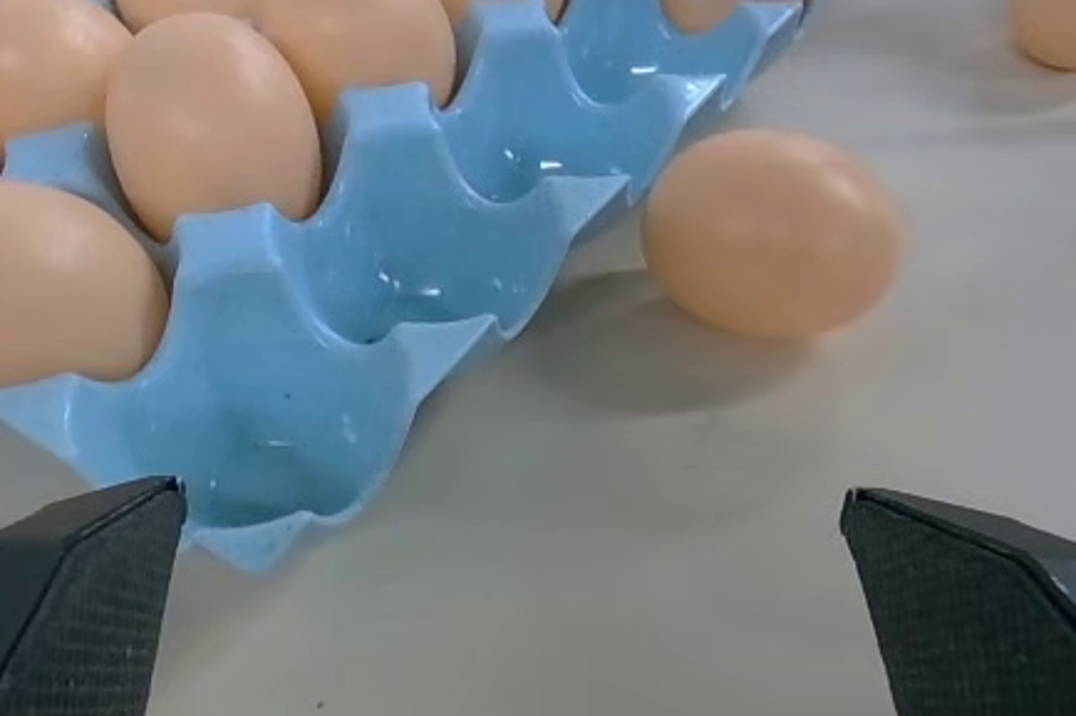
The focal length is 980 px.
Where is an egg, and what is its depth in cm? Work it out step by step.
Pixel: (772, 234)
Endpoints: (643, 220), (901, 249)
Size in the image = sqrt((901 - 643)^2 + (249 - 220)^2) = 260 px
Real size: about 4.8 cm
Depth = focal length * real size / size in the image = 980 * 4.8 / 260 = 18.1 cm
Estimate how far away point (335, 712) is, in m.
0.15
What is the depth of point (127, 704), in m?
0.08
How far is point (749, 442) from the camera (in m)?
0.19
